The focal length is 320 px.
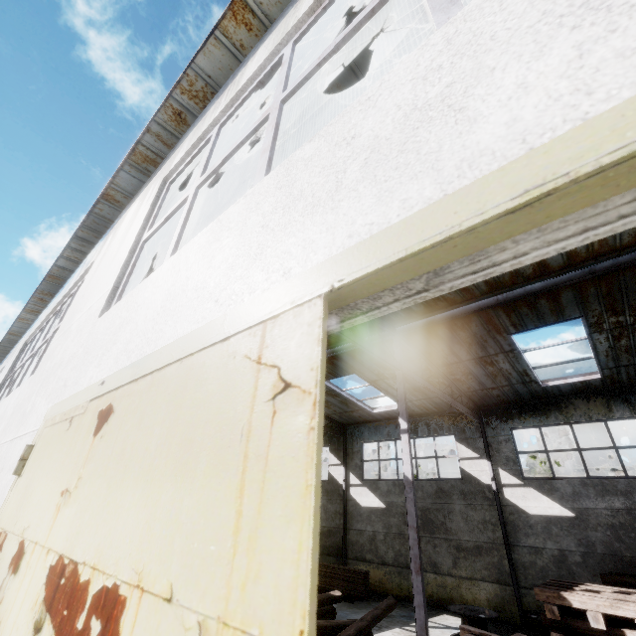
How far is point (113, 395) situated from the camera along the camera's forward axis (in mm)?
1622

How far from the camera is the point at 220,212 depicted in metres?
5.91

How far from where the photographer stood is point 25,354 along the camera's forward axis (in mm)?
7734

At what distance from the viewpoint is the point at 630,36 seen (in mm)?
603

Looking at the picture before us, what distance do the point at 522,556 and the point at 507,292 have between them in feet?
35.5

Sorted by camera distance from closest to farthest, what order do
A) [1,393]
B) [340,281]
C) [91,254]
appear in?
1. [340,281]
2. [91,254]
3. [1,393]

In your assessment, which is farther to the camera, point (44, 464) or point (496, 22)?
point (44, 464)

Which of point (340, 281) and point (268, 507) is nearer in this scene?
point (268, 507)

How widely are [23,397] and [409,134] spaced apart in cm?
540

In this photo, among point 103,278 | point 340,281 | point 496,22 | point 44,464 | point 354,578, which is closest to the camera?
point 340,281

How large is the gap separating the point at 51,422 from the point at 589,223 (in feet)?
10.2

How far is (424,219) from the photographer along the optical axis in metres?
0.71

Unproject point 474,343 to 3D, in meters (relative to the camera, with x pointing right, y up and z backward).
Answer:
(5.41, -0.88, -10.98)

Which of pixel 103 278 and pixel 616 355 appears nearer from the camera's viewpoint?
pixel 103 278

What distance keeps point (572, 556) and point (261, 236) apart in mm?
16404

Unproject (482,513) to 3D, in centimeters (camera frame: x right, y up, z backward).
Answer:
(707, -840, -1367)

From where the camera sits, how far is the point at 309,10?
262 cm

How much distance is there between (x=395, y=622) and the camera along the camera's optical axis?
11.4m

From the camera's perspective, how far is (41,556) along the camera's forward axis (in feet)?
4.46

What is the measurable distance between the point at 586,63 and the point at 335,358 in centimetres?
1255

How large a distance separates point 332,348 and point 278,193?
11.1 meters

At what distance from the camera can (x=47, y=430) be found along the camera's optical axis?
2270 mm

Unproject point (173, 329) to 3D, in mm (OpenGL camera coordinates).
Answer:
(-708, -56, -1557)
